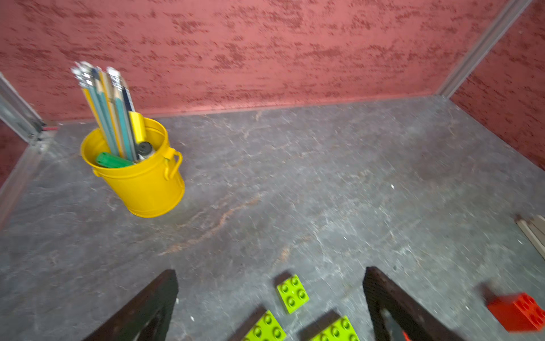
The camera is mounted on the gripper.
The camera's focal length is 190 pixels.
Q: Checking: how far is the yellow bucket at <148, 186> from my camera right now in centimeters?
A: 25.9 cm.
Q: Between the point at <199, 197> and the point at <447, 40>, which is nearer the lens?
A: The point at <199, 197> is closer.
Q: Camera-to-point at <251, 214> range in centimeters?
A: I'd say 33.2 cm.
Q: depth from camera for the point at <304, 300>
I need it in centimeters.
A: The point at <304, 300> sits about 24.6 cm away.
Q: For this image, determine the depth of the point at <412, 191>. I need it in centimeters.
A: Close to 40.3 cm.
